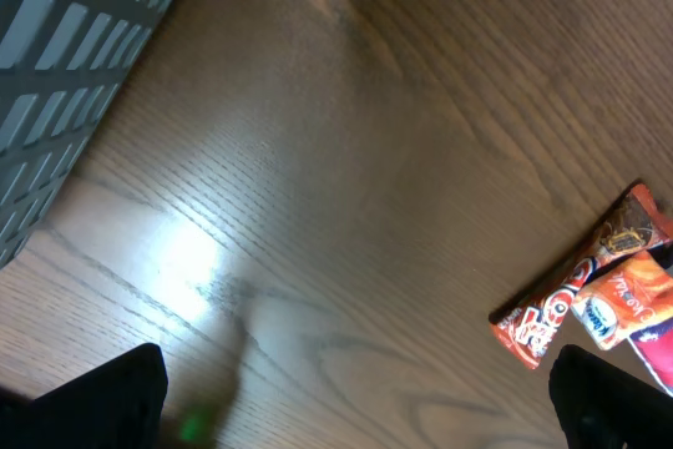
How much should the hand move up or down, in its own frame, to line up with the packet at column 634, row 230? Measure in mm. down 74 mm
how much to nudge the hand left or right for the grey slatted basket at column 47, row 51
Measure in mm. left 104 mm
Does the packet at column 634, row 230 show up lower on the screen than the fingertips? no
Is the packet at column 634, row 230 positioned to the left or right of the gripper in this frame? right
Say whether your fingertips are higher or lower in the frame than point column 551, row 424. higher
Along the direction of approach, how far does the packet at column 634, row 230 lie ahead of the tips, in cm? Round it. 22 cm
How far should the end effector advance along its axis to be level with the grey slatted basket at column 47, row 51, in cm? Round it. 8 cm
